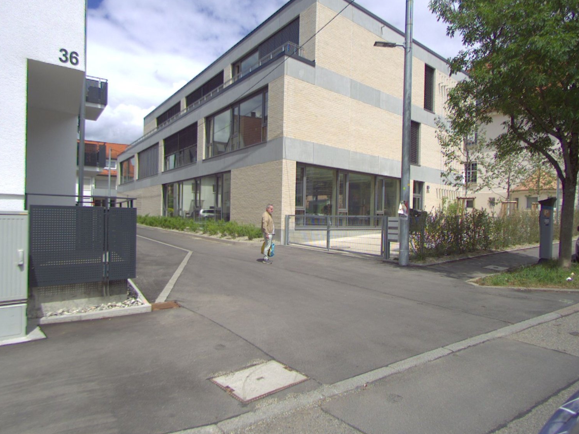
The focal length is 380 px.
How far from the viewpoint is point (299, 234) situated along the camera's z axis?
17.3m

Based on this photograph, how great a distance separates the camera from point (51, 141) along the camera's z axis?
685 centimetres

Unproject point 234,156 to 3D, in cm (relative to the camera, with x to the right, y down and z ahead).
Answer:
(-294, -312, 2026)

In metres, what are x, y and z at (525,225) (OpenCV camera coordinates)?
(10.23, 0.36, 17.48)

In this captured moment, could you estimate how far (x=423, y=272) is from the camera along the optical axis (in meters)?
9.79

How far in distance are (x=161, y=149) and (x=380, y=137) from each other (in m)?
18.1

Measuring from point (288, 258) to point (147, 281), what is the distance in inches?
202

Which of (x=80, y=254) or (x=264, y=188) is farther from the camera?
(x=264, y=188)

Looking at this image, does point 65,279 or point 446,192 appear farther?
point 446,192

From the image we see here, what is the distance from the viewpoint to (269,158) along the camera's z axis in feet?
57.2

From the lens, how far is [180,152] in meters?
28.0

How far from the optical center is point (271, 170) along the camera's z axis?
17344 mm

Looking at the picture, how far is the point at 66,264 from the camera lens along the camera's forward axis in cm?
488

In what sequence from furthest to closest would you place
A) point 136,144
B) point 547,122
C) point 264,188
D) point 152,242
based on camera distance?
point 136,144, point 264,188, point 152,242, point 547,122

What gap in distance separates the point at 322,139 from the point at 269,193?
3.62 metres

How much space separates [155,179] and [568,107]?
95.0 feet

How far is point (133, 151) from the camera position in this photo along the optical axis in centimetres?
3874

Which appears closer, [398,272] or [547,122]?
[398,272]

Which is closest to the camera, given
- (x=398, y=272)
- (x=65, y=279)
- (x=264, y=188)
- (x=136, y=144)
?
(x=65, y=279)

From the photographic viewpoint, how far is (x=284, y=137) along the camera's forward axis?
1668 centimetres

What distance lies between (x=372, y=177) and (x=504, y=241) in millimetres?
8034

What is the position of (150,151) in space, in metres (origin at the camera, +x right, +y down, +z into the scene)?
(-12.72, -5.74, 34.26)

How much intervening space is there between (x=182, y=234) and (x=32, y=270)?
666 inches
